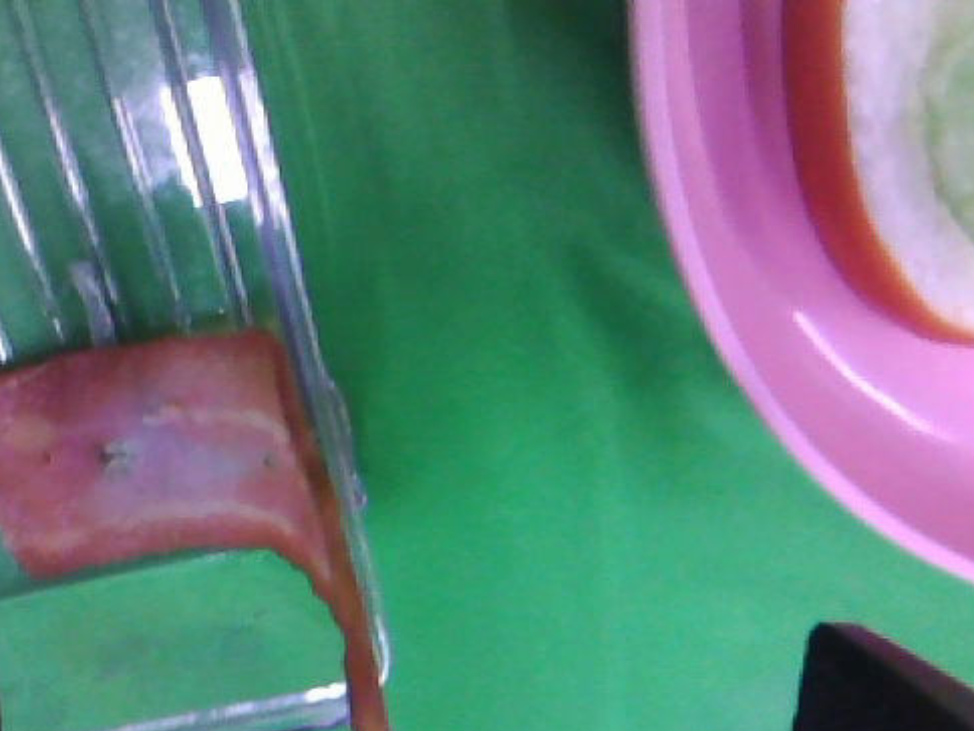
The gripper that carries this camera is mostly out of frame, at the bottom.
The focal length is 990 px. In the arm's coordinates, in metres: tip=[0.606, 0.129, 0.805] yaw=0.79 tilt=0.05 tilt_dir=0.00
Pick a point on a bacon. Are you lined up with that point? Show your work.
Bacon: pixel (170, 444)
Going straight down, the gripper lands at: (375, 449)
Gap right in the image ~ -0.038 m
Gap up in the image ~ 0.003 m
Image right, in the arm's axes = (cos(yaw), sin(yaw)) = (cos(0.79), sin(0.79)) = (0.704, 0.710)
Image up, in the arm's axes = (-sin(yaw), cos(yaw)) = (-0.710, 0.704)
Move = gap right * image right + gap up * image up = -0.038 * (0.704, 0.710) + 0.003 * (-0.710, 0.704) = (-0.029, -0.025) m
Target = tip + move = (0.606, 0.129) + (-0.029, -0.025) = (0.577, 0.104) m
Length of the move = sqrt((-0.029)**2 + (-0.025)**2) = 0.038 m
Lined up (within 0.02 m)? 0.038 >= 0.02, so no
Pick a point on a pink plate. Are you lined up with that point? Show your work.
Pink plate: pixel (920, 431)
Going straight down, the gripper lands at: (375, 449)
Gap right in the image ~ 0.094 m
Gap up in the image ~ 0.012 m
Image right, in the arm's axes = (cos(yaw), sin(yaw)) = (cos(0.79), sin(0.79)) = (0.704, 0.710)
Image up, in the arm's axes = (-sin(yaw), cos(yaw)) = (-0.710, 0.704)
Move = gap right * image right + gap up * image up = 0.094 * (0.704, 0.710) + 0.012 * (-0.710, 0.704) = (0.058, 0.075) m
Target = tip + move = (0.606, 0.129) + (0.058, 0.075) = (0.664, 0.204) m
Length of the move = sqrt(0.058**2 + 0.075**2) = 0.095 m
Lined up (within 0.02 m)? 0.095 >= 0.02, so no
